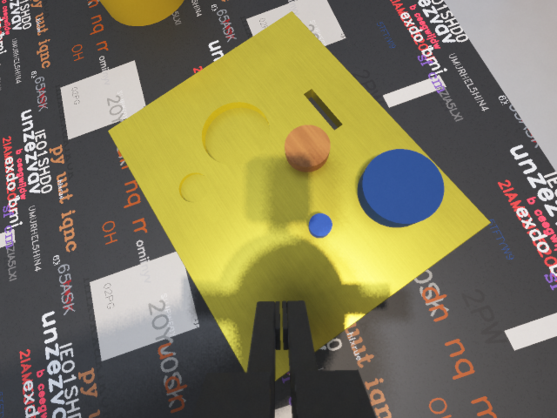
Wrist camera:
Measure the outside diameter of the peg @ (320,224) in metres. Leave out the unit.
0.014
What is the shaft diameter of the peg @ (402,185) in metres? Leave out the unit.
0.047
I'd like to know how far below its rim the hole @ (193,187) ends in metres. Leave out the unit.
0.003
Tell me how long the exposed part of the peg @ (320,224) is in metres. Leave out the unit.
0.012
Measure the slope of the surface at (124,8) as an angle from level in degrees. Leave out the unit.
90
